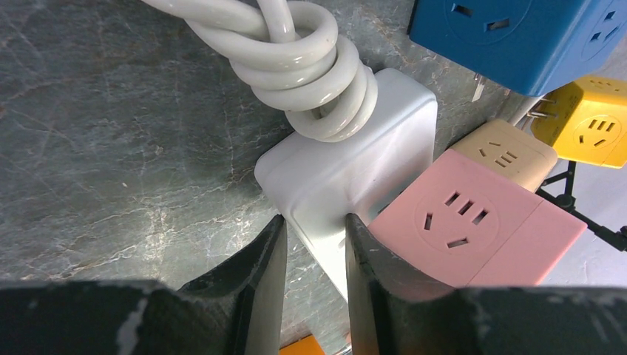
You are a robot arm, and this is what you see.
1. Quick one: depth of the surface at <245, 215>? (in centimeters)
15.0
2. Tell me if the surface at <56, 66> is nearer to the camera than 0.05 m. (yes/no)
No.
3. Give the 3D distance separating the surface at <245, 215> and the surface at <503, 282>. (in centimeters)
10.9
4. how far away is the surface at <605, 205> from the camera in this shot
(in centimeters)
61.3
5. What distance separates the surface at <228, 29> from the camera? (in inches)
3.0
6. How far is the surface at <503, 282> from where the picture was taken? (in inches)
4.5
